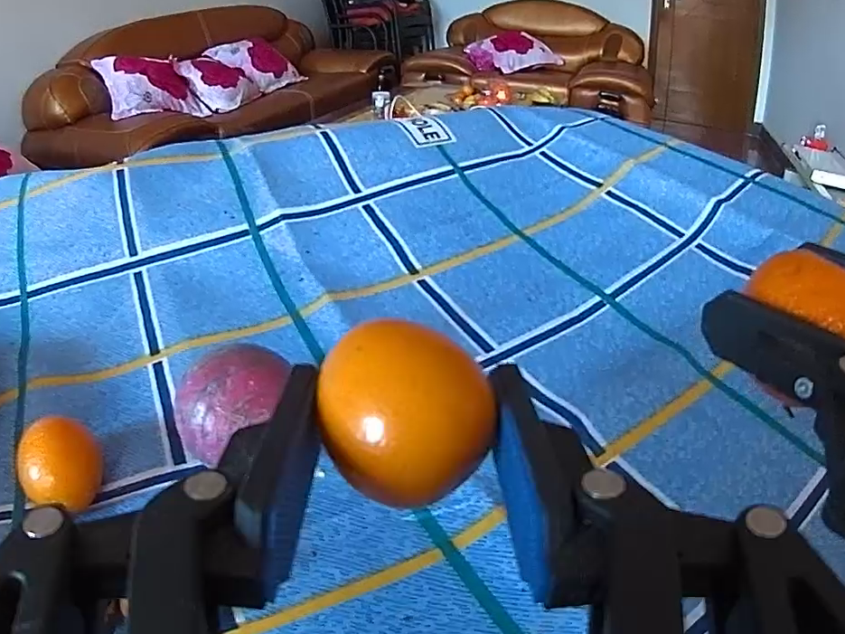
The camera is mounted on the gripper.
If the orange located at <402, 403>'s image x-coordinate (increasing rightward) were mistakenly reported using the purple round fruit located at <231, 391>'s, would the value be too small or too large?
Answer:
Too small
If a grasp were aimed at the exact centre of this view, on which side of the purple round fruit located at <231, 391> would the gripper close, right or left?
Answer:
Right
